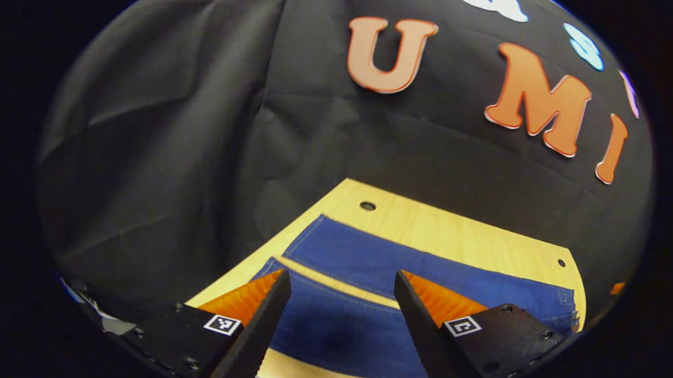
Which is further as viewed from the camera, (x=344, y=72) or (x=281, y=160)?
(x=281, y=160)

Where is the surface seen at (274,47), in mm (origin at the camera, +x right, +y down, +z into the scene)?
(-228, -573, 558)

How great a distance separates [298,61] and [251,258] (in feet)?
2.325

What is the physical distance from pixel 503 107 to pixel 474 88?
0.112m

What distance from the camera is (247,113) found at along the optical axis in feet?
2.152

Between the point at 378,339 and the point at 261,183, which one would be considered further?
the point at 261,183

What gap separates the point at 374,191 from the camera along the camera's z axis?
31.36 inches

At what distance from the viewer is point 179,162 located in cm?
50.4

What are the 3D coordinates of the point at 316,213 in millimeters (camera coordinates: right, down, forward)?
(-59, 82, 603)

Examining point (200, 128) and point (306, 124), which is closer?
point (200, 128)

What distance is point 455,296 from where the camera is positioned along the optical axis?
0.094m

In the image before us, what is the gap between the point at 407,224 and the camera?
608 mm

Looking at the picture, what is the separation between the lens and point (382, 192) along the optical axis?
2.605ft

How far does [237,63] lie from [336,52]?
1.125 ft

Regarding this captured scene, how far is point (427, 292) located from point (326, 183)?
78.6 centimetres

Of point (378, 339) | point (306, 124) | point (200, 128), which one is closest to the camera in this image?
point (378, 339)

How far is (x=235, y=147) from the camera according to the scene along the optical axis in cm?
68.2

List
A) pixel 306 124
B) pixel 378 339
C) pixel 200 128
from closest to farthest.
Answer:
pixel 378 339
pixel 200 128
pixel 306 124

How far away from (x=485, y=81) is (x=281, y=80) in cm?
68.4

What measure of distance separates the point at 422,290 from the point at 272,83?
80.3 centimetres

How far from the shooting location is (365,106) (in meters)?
0.649

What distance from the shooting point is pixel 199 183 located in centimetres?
60.2

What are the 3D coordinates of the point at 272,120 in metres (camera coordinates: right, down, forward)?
(-0.256, -0.304, 0.753)
